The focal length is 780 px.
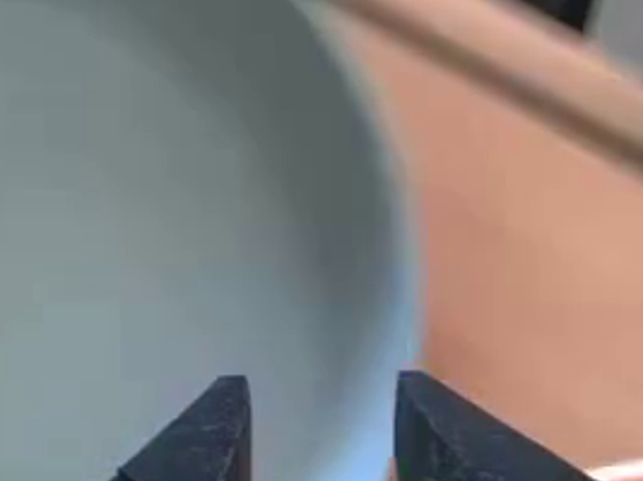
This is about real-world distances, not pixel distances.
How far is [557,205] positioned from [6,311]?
0.421 feet

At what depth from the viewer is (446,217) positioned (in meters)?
0.172

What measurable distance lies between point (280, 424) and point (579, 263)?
73 millimetres

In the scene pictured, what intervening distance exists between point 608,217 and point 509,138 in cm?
2.6

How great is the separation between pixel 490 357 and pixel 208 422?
3.98 inches

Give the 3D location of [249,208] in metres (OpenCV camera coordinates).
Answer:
(-0.016, -0.007, 0.171)

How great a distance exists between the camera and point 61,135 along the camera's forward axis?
0.176m

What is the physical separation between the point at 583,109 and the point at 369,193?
17.2cm

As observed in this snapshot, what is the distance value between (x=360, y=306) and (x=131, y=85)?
7.0 centimetres

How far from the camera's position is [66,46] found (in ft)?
0.566

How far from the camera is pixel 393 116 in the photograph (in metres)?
0.171

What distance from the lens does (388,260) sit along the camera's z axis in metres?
0.154

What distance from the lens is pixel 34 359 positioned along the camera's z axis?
18.2cm

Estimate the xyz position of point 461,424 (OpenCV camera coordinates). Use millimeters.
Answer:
(15, 20, 87)

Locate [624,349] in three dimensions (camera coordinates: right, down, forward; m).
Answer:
(0.064, 0.023, 0.171)

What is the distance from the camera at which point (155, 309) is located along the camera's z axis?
0.584ft

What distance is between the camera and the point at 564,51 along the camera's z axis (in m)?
0.300

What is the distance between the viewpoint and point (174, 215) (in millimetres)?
175
